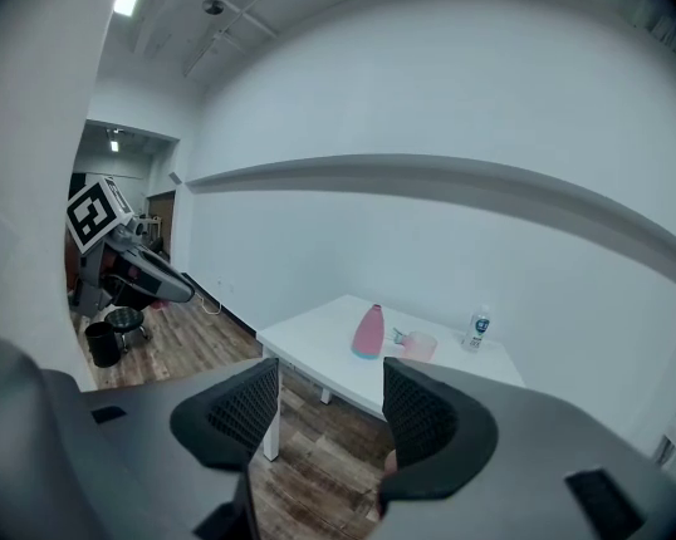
- Distance from camera: which is greater, the container at pixel x=368, y=333 or pixel x=284, y=441?
- pixel x=284, y=441
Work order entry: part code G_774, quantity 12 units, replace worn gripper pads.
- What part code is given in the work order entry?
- G_774
- Tell me the distance from the camera to pixel x=303, y=298. Answer in metres.
- about 1.315 m
- How far away does pixel x=422, y=150 sit from the point where this was shot? Answer in metres.
- about 0.718 m
- distance from camera to pixel x=245, y=168? Answer in metres.
- about 1.389 m
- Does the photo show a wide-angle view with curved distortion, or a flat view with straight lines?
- Wide-angle with curved distortion
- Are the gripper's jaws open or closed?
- The gripper's jaws are open.
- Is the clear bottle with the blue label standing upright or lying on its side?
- The clear bottle is standing upright.
